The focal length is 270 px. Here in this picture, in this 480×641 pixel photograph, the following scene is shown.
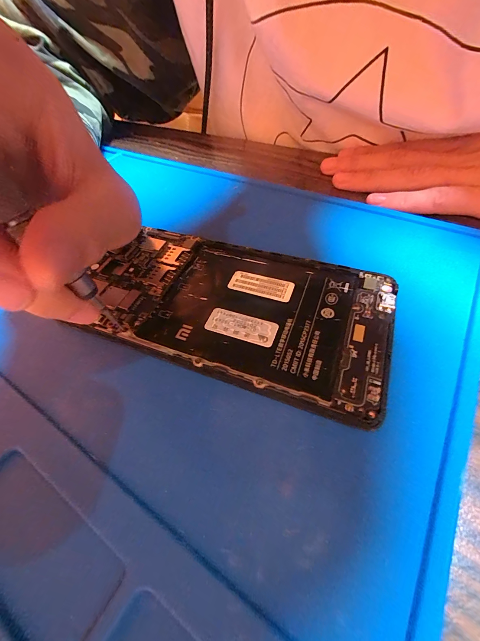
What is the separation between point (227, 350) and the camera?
112mm

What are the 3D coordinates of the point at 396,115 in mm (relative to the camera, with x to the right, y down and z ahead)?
(90, -118, 157)

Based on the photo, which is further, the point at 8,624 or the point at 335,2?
the point at 335,2

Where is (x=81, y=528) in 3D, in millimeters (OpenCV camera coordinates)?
(-47, 61, 80)

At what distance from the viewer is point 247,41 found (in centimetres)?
20.5

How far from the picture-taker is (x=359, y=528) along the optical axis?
7.7cm

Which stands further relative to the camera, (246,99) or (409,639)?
(246,99)

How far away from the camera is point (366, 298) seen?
0.119 metres

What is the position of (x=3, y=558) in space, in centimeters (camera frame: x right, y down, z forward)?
(-6.7, 6.7, 7.8)

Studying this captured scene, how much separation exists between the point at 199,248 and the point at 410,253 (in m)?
0.116

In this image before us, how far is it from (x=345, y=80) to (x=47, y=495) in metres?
0.243

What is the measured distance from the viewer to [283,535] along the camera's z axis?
7.6cm

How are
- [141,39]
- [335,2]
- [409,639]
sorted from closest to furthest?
[409,639]
[335,2]
[141,39]

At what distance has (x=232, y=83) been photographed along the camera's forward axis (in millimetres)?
225

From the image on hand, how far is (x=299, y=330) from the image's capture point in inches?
4.48

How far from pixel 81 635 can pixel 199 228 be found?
6.47 inches

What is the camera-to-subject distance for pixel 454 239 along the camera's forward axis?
0.148 metres

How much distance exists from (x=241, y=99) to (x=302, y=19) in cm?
8.8

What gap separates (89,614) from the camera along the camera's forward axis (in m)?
0.069

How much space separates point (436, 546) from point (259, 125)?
0.297 meters

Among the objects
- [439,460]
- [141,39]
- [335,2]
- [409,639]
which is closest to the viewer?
[409,639]

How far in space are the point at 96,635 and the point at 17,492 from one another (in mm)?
47

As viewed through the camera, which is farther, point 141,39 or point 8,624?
point 141,39
